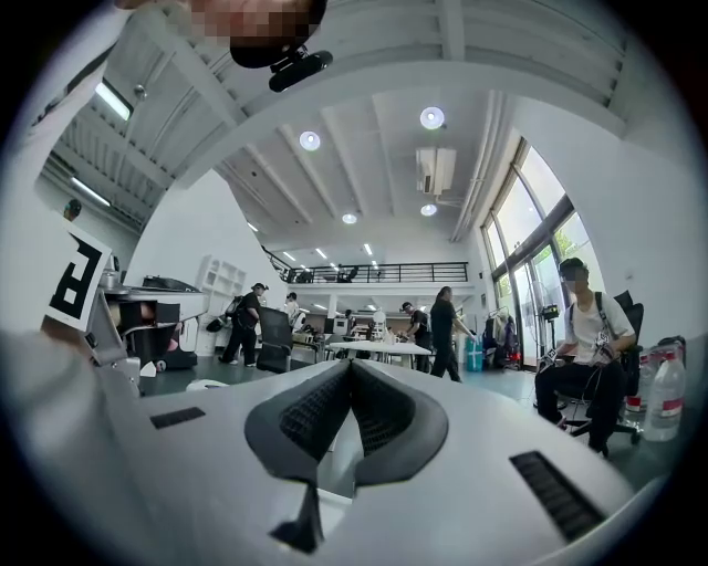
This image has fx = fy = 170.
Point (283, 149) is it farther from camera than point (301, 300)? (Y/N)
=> N
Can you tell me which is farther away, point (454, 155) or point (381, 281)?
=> Point (381, 281)
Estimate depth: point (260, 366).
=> 4.2 feet
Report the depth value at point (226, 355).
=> 7.4 feet
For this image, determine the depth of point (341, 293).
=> 21.1 feet
